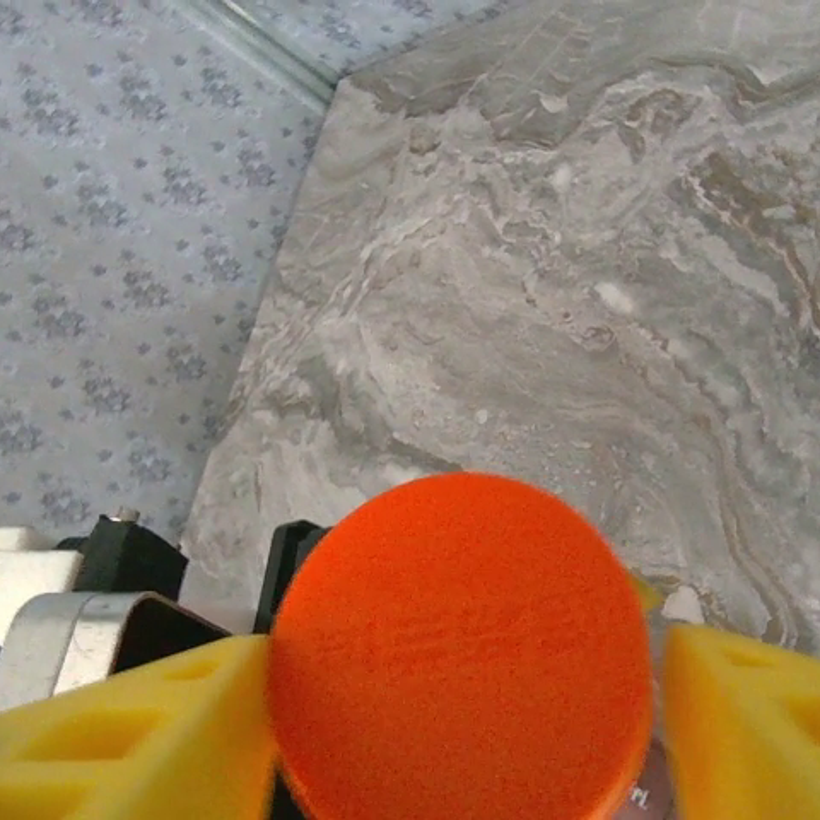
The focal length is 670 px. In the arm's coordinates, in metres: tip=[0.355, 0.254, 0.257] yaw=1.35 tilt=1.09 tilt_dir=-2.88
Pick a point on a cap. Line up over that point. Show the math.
Cap: pixel (462, 641)
Going straight down, the gripper lands at: (471, 663)
Gap right in the picture ≈ 0.007 m
Gap up in the picture ≈ 0.002 m
Picture right, in the arm's axes = (cos(yaw), sin(yaw)) = (cos(1.35), sin(1.35)) = (0.219, 0.976)
Picture up, in the arm's axes = (-sin(yaw), cos(yaw)) = (-0.976, 0.219)
Move = gap right * picture right + gap up * picture up = 0.007 * (0.219, 0.976) + 0.002 * (-0.976, 0.219) = (0.000, 0.007) m
New position = tip + move = (0.355, 0.254) + (0.000, 0.007) = (0.355, 0.261) m
Length of the move = sqrt(0.000^2 + 0.007^2) = 0.007 m
Lined up before the move (within 0.02 m)? 0.007 < 0.02, so yes
